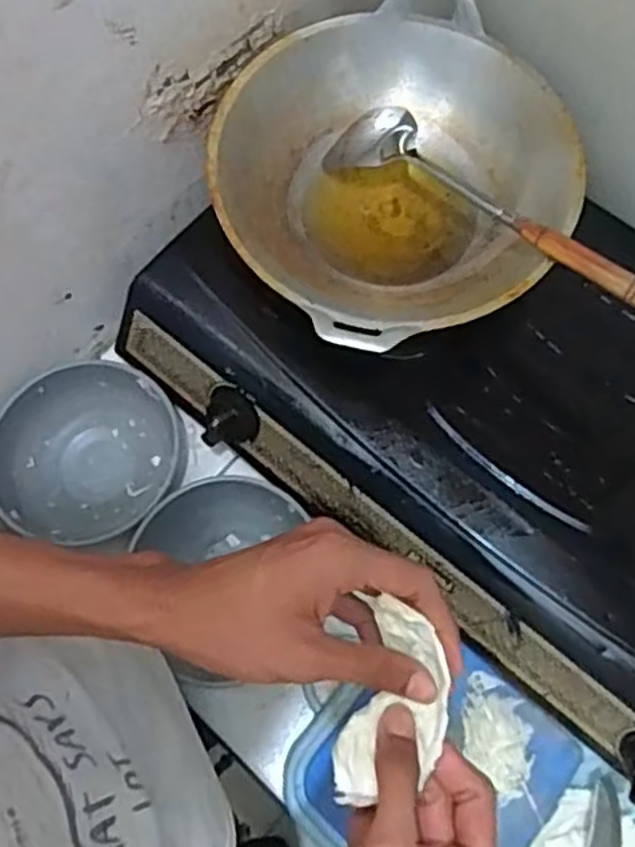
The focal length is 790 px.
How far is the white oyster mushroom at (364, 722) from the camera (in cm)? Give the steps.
Endpoints: (394, 596), (358, 809)
Physical size ≈ 10.5 cm
Apparent size = √((394 - 358)² + (809 - 596)²) = 216 px
Distance from the camera = focal length × physical size / apparent size = 790 × 10.5 / 216 = 38.4 cm
